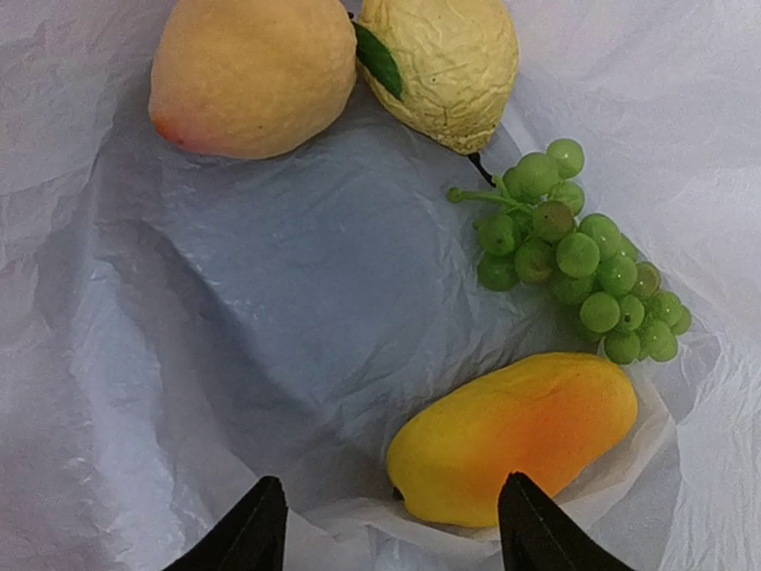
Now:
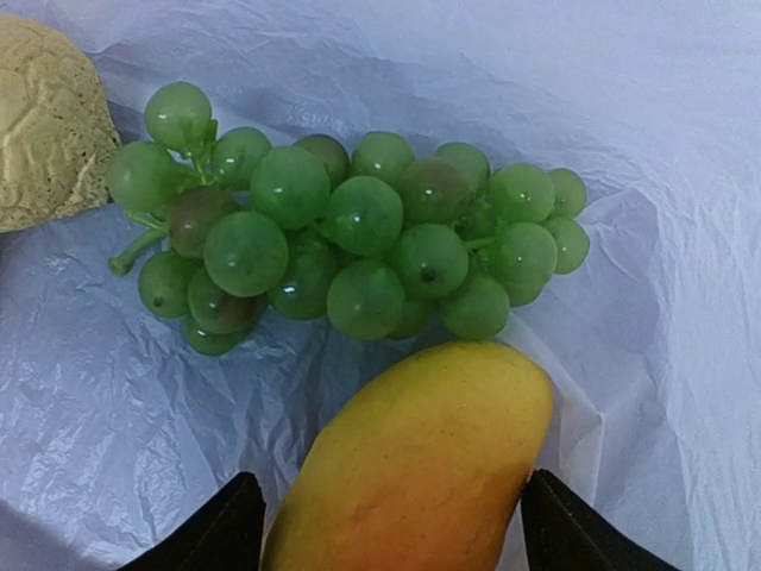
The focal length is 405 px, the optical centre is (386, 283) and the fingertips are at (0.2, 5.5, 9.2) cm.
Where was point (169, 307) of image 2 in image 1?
[503, 247]
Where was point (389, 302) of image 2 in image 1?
[613, 319]
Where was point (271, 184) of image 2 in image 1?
[601, 233]
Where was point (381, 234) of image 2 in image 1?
[623, 289]
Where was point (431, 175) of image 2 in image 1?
[646, 275]
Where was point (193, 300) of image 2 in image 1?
[521, 254]
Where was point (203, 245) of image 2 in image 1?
[562, 237]
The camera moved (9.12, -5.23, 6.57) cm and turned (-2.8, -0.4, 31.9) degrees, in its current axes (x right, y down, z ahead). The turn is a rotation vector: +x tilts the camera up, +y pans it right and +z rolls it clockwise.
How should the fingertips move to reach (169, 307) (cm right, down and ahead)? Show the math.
Match in image 1: (503, 247)
Lens distortion: too large to triangulate
Depth by eye: about 9.8 cm
Right of the camera: about -5.9 cm
Down from the camera: about 0.7 cm
From the fingertips = (right, down, depth) - fingertips = (-5.9, 0.7, 9.8) - (0.2, 5.5, 9.2) = (-6.1, -4.8, 0.6) cm
Between the fingers? no
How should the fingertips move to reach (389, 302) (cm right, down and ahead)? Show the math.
Match in image 1: (613, 319)
Lens distortion: too large to triangulate
Depth by eye: about 9.0 cm
Right of the camera = (x - centre x) * depth / focal length = (389 - 386) * 9.0 / 405 = 0.1 cm
Down from the camera = (y - centre y) * depth / focal length = (302 - 283) * 9.0 / 405 = 0.4 cm
From the fingertips = (right, down, depth) - fingertips = (0.1, 0.4, 9.0) - (0.2, 5.5, 9.2) = (-0.1, -5.1, -0.2) cm
Between the fingers? no
